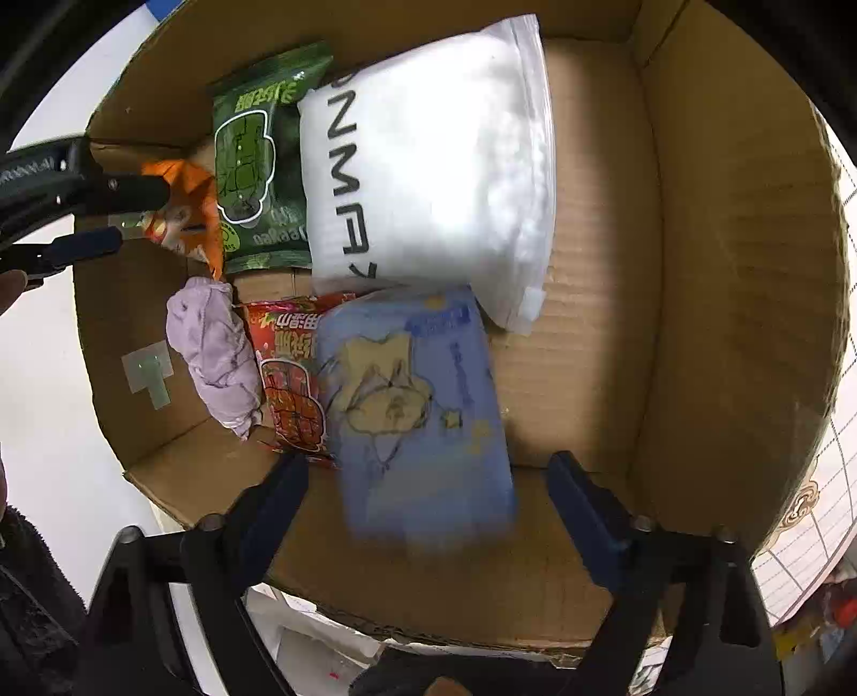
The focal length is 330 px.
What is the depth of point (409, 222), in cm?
9.1
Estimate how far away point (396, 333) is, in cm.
11.9
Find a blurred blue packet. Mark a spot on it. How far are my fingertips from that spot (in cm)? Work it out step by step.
Where the fingertips would meet: pixel (428, 454), depth ≈ 12.9 cm
Blurred blue packet: pixel (422, 406), depth ≈ 12.2 cm
Ahead = object depth - fingertip depth = 12.2 - 12.9 = -0.7 cm
Right of the fingertips ≈ -0.2 cm
Down from the fingertips ≈ -2.0 cm
Total distance = sqrt(ahead^2 + right^2 + down^2) = sqrt((-0.7)^2 + (-0.2)^2 + (-2.0)^2) = 2.1 cm
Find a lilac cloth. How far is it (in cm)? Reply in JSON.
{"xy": [213, 348], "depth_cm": 15.4}
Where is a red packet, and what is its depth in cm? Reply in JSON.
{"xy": [289, 386], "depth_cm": 14.9}
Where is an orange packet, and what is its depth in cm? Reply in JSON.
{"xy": [187, 213], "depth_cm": 13.4}
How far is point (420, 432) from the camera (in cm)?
12.4
